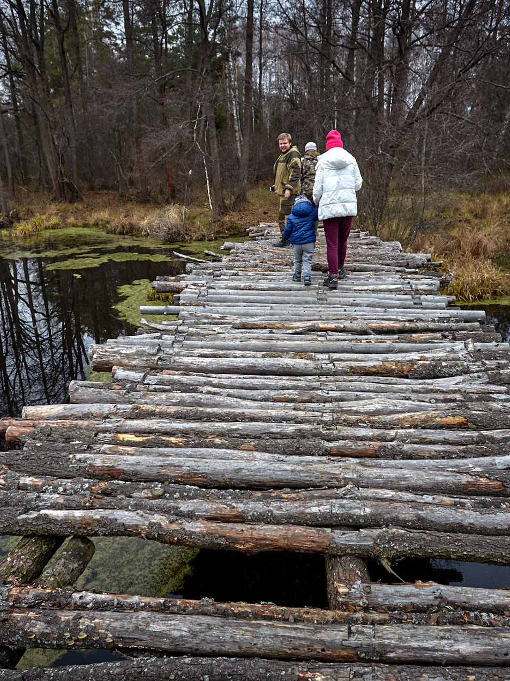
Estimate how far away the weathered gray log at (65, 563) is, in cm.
215.8
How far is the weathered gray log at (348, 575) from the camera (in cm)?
198.3
